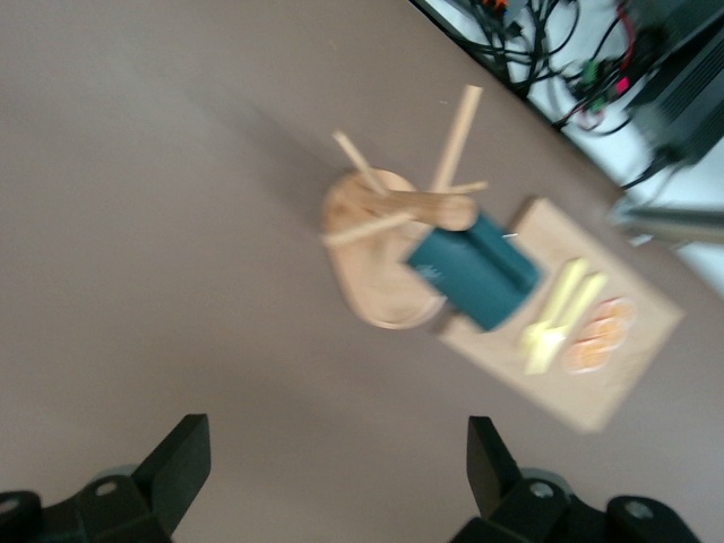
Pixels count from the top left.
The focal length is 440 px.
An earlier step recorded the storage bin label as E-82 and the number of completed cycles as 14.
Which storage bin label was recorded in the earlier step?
E-82
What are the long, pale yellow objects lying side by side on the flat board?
They appear to be eating utensils.
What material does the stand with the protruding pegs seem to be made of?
The stand seems to be made of light-coloured wood.
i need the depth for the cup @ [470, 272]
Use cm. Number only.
30.9
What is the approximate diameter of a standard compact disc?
About 12 centimetres
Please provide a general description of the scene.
A wooden stand with several pegs rests on a plain brownish surface beside a dark teal cup and a light board holding yellow utensils and orange-and-white pieces. Tangled cables and dark equipment occupy the upper right corner. Two black gripper fingers are visible along the bottom edge.
